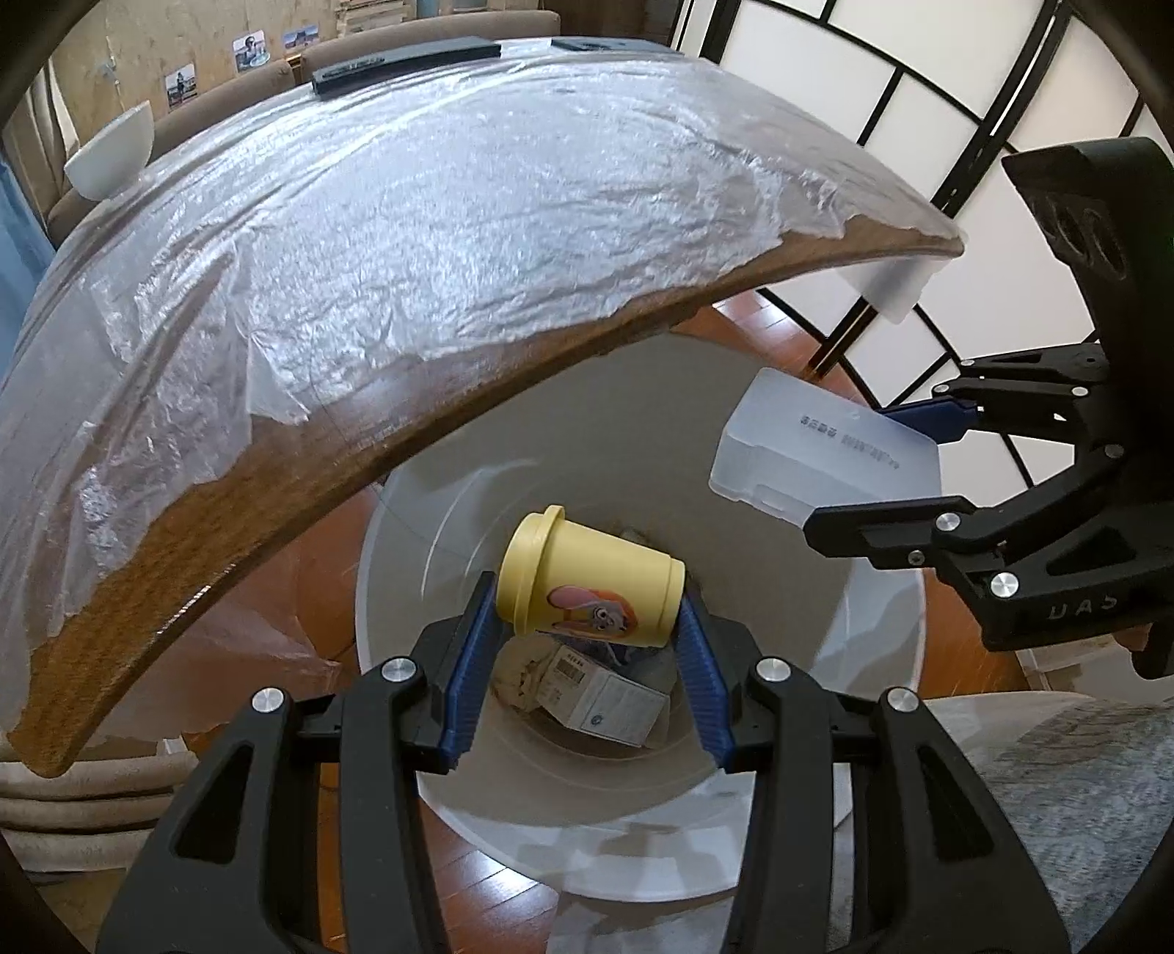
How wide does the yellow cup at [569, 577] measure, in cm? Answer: It measures about 2.6cm.
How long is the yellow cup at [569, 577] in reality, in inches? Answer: Around 1.7in long.
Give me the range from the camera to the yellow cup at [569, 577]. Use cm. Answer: Approximately 10.2cm.
